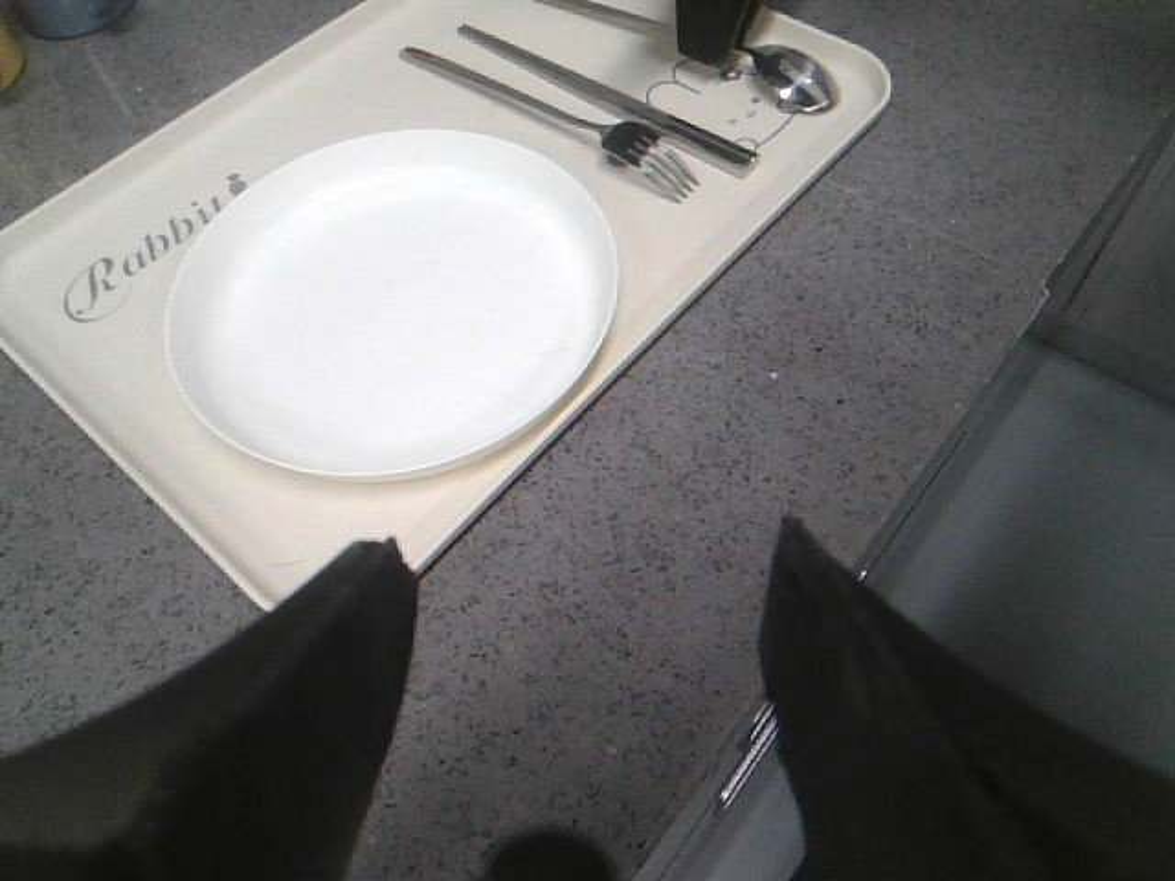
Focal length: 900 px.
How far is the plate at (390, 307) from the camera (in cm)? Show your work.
Actual size ≈ 18.2 cm
Edge pixels: (167, 304), (614, 304)
Apparent size = 614 − 167 = 447 px
Depth = focal length × actual size / apparent size = 900 × 18.2 / 447 = 36.6 cm
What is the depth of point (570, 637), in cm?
30.3
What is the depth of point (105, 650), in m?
0.312
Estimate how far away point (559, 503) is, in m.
0.331
